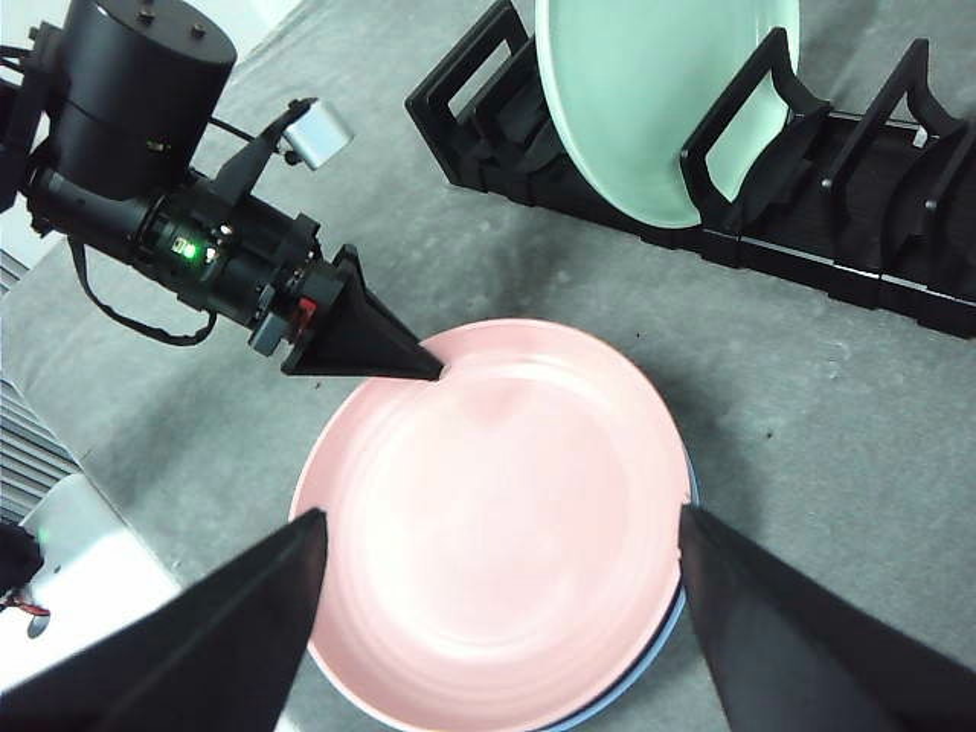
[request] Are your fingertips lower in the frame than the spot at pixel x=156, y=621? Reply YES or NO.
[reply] NO
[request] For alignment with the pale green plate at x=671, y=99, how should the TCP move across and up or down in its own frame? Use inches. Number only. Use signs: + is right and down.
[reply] (3.9, -2.8)
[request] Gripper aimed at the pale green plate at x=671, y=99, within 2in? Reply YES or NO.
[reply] NO
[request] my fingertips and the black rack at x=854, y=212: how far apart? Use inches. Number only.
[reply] 12.6
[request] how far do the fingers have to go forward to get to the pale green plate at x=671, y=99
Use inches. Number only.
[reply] 12.7
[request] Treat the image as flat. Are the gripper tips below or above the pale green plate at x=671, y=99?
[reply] below
